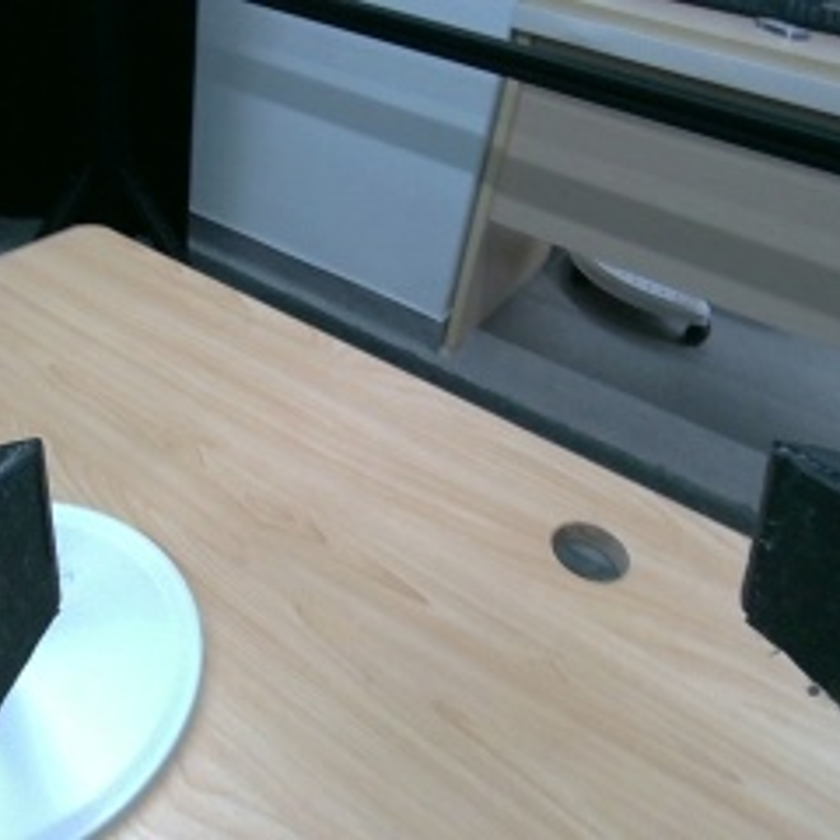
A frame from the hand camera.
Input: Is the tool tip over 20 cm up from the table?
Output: yes
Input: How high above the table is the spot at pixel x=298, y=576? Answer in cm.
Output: 0.0
